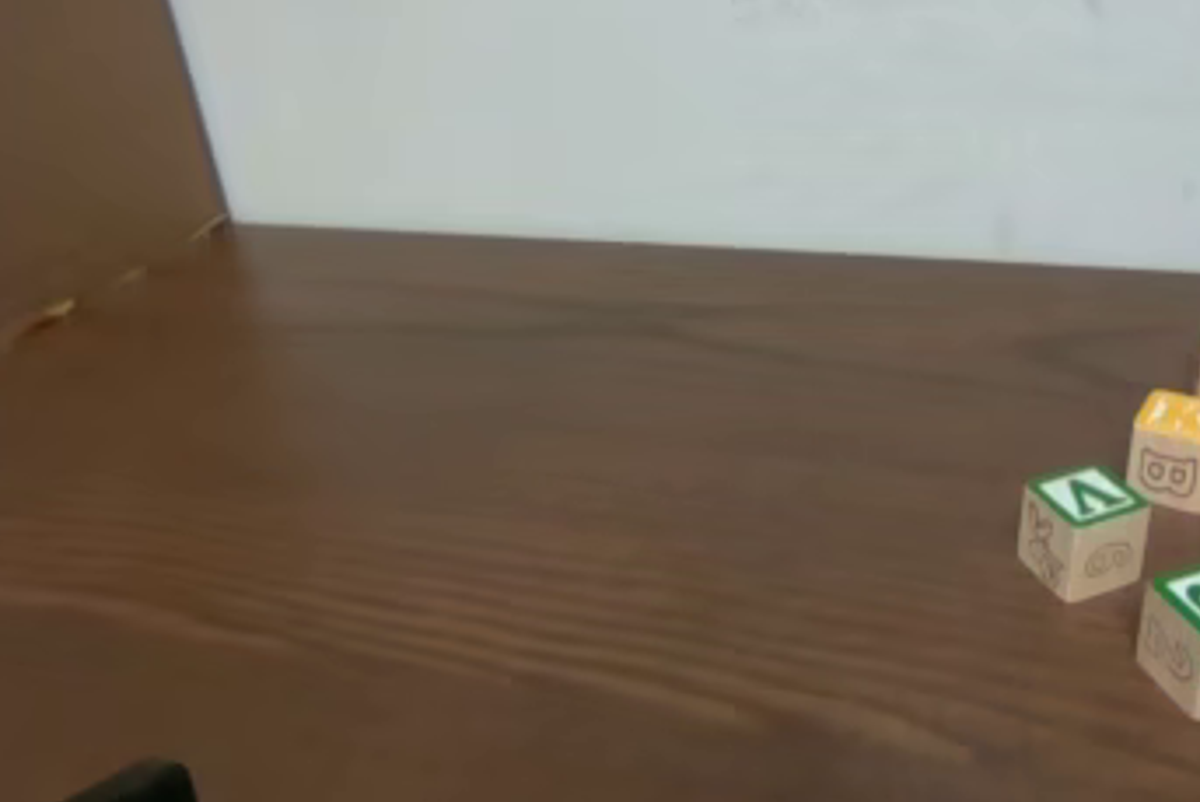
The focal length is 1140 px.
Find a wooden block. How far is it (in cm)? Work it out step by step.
Position in the image: (1079, 506)
Edges: (1084, 467), (1084, 597)
Size in the image = 597 - 467 = 130 px
Physical size ~ 4.3 cm
Distance from the camera = focal length * physical size / size in the image = 1140 * 4.3 / 130 = 37.7 cm
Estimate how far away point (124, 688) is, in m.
0.36
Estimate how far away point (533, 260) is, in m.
0.65
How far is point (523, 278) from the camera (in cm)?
63.2
